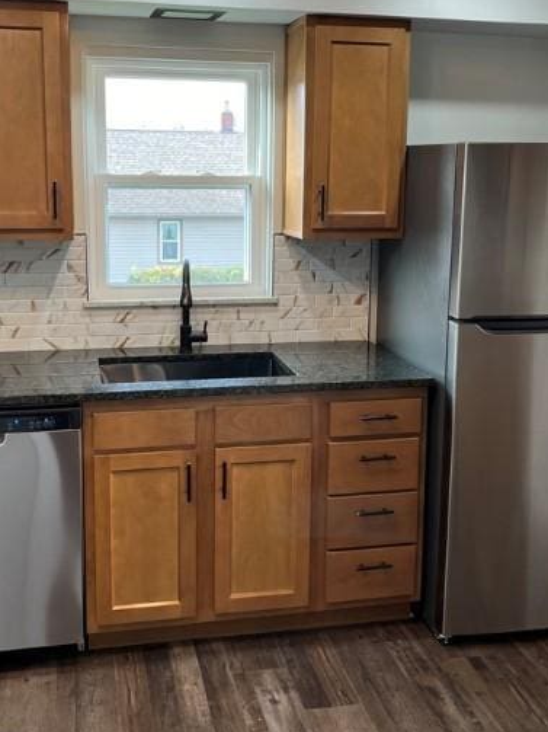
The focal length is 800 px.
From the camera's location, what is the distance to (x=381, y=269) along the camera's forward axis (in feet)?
10.8

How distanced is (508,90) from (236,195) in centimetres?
123

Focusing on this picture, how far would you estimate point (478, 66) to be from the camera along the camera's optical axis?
3234mm

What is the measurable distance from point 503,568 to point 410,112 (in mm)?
1769

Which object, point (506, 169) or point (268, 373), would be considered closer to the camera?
point (506, 169)

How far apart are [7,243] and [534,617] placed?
2324 mm

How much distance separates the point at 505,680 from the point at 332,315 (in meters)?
1.46

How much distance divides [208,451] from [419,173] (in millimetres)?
1226

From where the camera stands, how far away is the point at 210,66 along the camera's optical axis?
3.03 metres

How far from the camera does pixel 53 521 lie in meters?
2.60

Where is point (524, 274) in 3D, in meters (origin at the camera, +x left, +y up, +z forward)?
(-0.81, 0.30, 2.60)

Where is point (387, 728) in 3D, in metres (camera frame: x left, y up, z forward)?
(-0.33, -1.06, 2.46)

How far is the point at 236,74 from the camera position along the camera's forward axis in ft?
10.1

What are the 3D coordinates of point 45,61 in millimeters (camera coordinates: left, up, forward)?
(755, 1004, 2556)

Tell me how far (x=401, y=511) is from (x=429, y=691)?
58cm

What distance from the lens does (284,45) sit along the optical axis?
305 centimetres

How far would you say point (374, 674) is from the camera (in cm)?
272

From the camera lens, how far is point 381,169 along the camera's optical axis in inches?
114

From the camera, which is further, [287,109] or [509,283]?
[287,109]

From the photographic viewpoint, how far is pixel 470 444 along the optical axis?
2.73 metres
